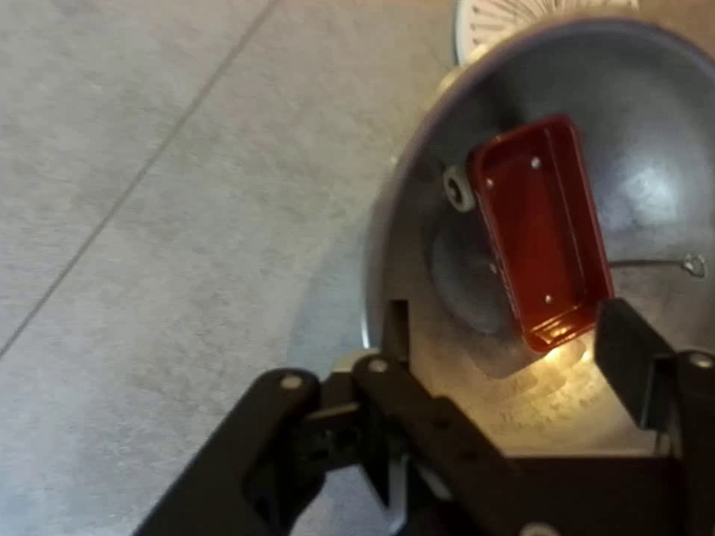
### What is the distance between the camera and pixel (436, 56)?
0.259 m

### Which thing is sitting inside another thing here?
The red wagon-like object is in the metal bowl.

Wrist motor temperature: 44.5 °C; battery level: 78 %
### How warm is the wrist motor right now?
The wrist motor is at 44.5 °C.

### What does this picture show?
It shows a small red tray-like toy with a wheel, resembling a wagon, inside a round metal bowl, with a black gripper in the foreground.

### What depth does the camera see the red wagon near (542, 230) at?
0.238 m

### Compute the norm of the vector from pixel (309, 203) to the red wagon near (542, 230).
0.106 m

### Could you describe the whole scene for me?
A large round metal bowl sits on a grey surface with a thin dark line running across it, and a small red wagon-like object lies in the bowl. Black gripper parts fill the bottom of the view, and part of a white object with dark line markings shows at the top edge. Warm light reflects off the lower part of the bowl.

